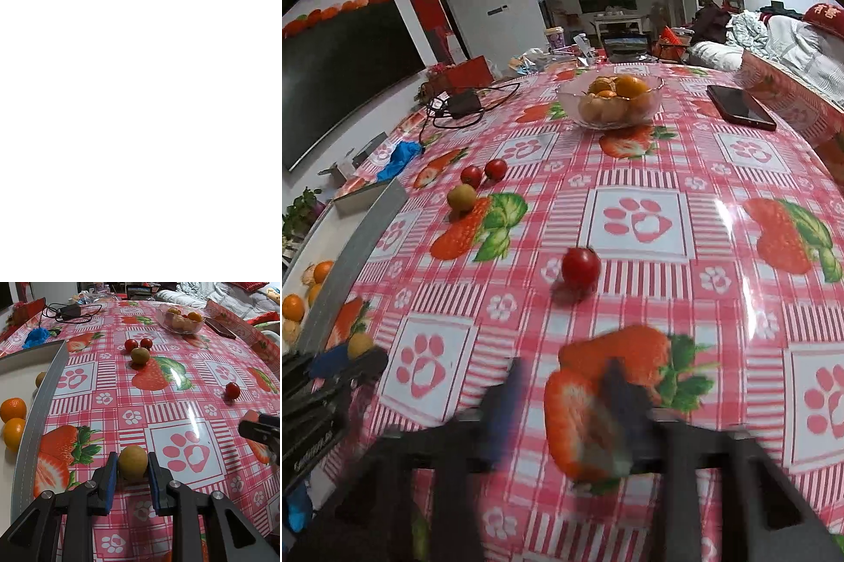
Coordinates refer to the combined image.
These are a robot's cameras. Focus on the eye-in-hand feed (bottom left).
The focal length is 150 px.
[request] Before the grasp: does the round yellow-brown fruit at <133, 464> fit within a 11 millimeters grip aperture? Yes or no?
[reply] No
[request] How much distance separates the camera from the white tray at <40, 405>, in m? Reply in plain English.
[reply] The camera is separated from the white tray at <40, 405> by 0.134 meters.
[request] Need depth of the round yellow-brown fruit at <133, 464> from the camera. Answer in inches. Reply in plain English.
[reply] Relative to the camera, the round yellow-brown fruit at <133, 464> sits at a depth of 4.0 inches.
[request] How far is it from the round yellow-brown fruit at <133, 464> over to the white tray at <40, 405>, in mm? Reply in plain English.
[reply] Measured in 3D, the distance from the round yellow-brown fruit at <133, 464> to the white tray at <40, 405> is 113 millimeters.
